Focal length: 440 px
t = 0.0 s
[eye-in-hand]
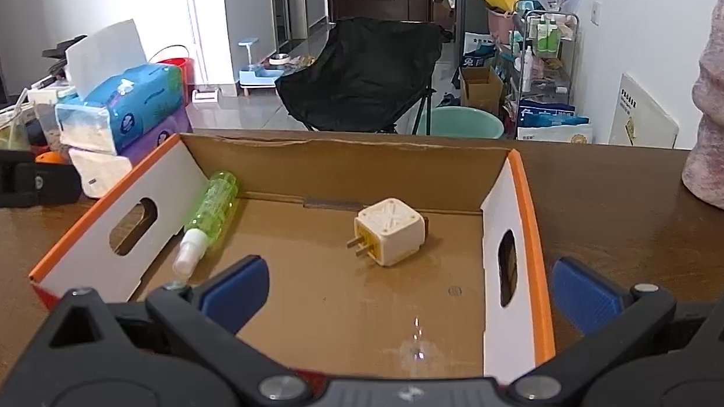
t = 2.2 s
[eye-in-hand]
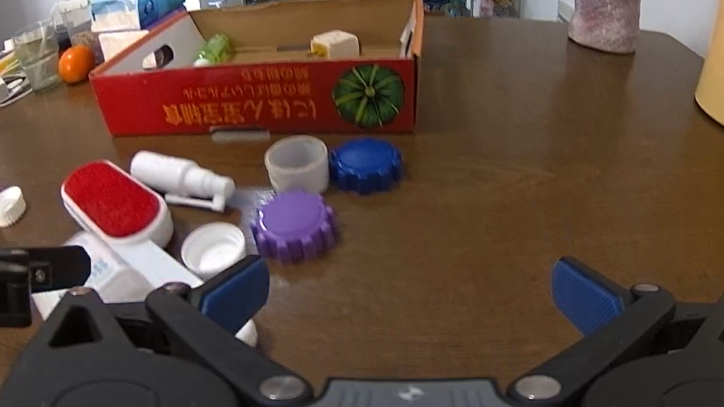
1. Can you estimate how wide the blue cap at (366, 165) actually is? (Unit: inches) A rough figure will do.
2 inches
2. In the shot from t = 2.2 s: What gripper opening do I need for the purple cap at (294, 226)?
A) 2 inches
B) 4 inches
A
